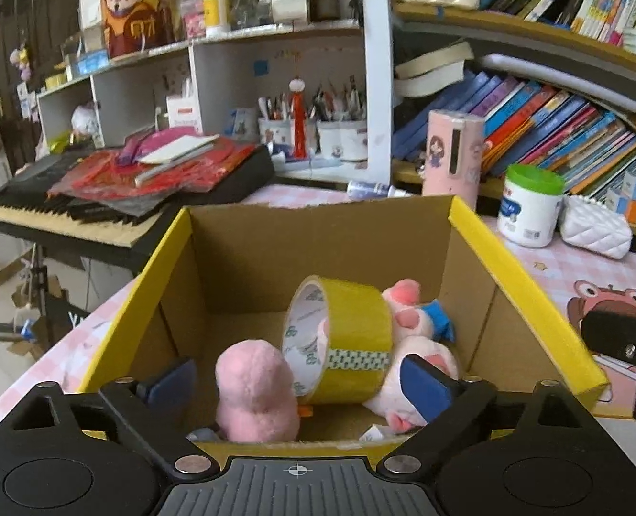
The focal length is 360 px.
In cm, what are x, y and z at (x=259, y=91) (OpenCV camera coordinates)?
(-15.1, -45.1, 88.0)

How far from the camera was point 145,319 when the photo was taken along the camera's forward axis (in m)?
0.19

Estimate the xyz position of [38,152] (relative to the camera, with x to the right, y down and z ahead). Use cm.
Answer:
(-144.3, -57.6, 137.4)

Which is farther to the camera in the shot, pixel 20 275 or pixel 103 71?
pixel 20 275

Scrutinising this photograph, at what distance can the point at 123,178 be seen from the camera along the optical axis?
1.850 ft

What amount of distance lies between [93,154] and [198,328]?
2.432 feet

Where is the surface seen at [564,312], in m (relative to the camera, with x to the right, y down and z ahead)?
(0.280, 0.058, 0.329)

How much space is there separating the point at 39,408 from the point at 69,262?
226.2cm

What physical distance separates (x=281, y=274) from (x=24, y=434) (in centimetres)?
27.3

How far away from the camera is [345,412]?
0.772 ft

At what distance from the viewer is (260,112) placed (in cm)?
82.5

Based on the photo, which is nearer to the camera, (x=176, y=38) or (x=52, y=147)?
(x=176, y=38)

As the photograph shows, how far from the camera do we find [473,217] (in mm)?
259

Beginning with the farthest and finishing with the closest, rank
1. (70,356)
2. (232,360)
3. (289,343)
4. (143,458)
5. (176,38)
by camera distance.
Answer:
1. (176,38)
2. (70,356)
3. (289,343)
4. (232,360)
5. (143,458)

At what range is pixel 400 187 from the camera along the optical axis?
2.008 ft

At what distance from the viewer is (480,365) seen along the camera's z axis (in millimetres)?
244

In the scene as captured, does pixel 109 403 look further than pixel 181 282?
No

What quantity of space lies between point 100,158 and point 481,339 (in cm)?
81.4

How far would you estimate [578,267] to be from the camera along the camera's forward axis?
0.41 meters

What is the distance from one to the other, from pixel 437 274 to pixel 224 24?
0.66 meters

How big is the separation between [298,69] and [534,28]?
1.965ft

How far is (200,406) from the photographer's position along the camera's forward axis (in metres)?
0.25

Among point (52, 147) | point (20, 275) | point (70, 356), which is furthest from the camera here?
point (20, 275)
